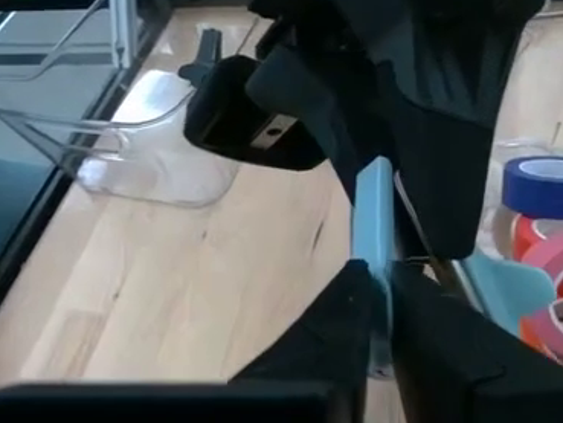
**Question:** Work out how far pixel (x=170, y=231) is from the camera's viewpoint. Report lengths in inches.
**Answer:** about 15.6 in

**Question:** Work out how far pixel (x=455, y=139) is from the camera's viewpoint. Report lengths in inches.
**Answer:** about 4.9 in

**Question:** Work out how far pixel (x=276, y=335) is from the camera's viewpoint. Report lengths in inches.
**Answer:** about 12.9 in

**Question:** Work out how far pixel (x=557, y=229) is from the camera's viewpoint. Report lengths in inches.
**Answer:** about 11.4 in

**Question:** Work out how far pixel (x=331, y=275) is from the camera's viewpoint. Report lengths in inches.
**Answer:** about 13.5 in

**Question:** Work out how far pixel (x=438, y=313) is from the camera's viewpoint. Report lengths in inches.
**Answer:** about 3.0 in

